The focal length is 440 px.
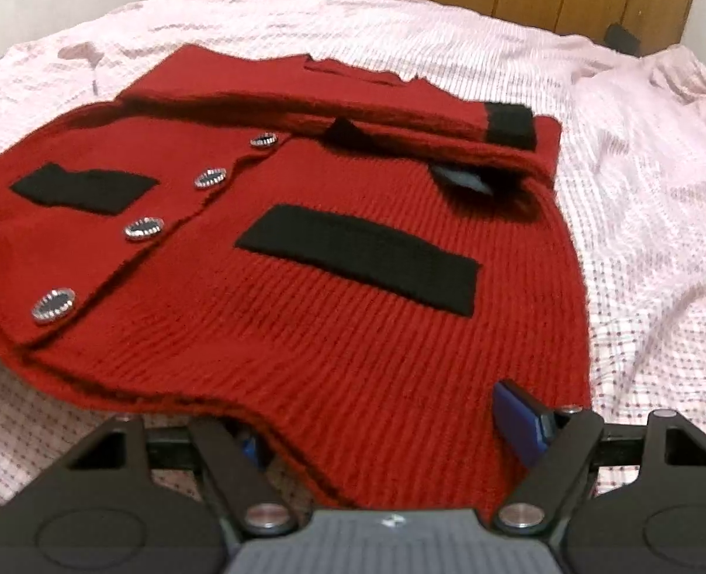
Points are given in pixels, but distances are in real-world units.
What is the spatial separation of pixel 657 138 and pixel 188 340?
61.3 centimetres

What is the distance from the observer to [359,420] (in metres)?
0.130

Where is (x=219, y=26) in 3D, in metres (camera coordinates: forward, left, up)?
(0.668, 0.255, 0.471)

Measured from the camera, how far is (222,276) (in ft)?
0.620

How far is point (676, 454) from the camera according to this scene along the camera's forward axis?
68 millimetres

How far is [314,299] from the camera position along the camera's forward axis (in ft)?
0.606

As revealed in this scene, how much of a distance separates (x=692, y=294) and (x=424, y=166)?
0.677 feet

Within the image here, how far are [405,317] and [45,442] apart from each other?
6.30 inches

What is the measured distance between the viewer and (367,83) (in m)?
0.406

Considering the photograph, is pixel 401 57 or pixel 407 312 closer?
pixel 407 312

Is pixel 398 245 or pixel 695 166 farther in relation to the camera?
pixel 695 166

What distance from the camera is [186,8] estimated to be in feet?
2.699

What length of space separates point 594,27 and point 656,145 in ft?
7.744

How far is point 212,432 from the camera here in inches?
3.36

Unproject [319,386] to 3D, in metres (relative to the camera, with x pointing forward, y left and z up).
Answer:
(0.133, 0.010, -0.030)

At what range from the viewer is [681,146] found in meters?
0.441

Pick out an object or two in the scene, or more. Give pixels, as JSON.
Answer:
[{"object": "neckline", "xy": [355, 71]}]

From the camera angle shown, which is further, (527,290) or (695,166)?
(695,166)
